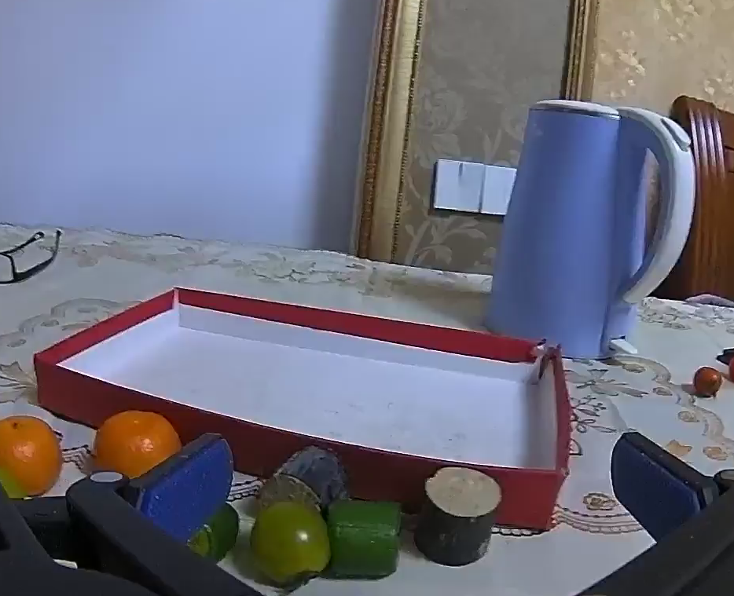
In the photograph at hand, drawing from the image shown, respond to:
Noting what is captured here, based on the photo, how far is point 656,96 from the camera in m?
1.066

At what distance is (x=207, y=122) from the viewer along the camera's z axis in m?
1.057

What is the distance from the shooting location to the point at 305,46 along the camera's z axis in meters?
1.033

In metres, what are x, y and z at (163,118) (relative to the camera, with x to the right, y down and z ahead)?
(-0.395, -0.340, 1.046)

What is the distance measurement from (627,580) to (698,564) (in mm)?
11

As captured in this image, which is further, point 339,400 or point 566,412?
point 339,400

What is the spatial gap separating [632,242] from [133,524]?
495 millimetres

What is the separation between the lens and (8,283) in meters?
0.557

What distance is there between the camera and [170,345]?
17.65 inches

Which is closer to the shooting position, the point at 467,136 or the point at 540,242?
the point at 540,242

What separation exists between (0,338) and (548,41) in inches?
38.92

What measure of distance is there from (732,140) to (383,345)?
1025 millimetres

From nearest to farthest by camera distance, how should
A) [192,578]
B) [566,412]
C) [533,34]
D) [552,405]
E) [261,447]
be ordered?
[192,578] < [261,447] < [566,412] < [552,405] < [533,34]

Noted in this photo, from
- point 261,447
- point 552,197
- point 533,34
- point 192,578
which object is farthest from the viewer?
point 533,34

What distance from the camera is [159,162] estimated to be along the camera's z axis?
1.066 meters

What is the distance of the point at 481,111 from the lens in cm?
100.5

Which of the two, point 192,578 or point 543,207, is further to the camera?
point 543,207

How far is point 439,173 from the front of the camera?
3.355 feet

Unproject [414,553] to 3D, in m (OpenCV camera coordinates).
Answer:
(0.020, 0.115, 0.247)

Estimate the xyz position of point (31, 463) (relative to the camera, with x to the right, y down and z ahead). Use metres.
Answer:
(-0.162, 0.078, 0.240)

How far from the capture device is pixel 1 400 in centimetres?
32.9

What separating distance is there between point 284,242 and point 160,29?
491 millimetres

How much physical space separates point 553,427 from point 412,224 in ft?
2.446
